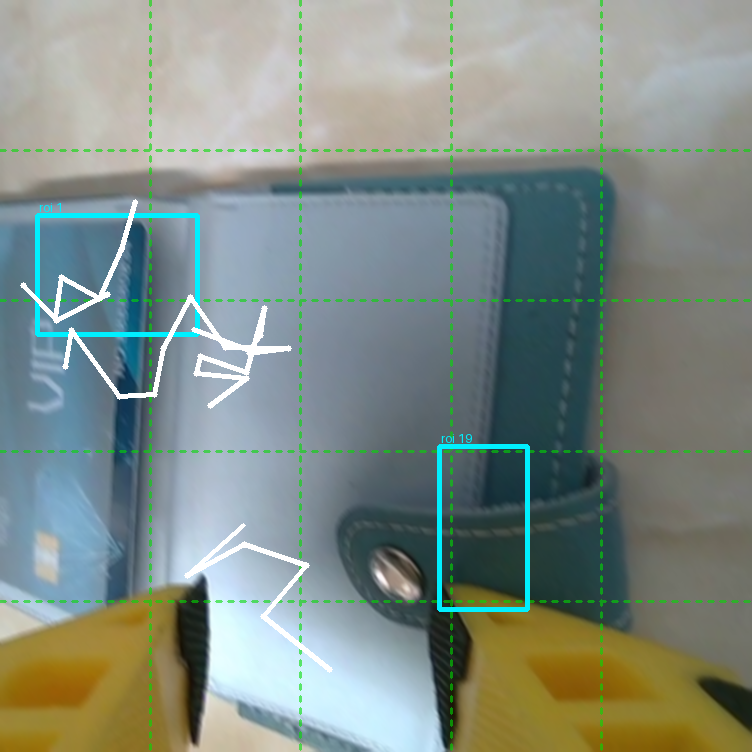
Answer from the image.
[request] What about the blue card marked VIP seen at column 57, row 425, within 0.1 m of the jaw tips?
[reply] yep
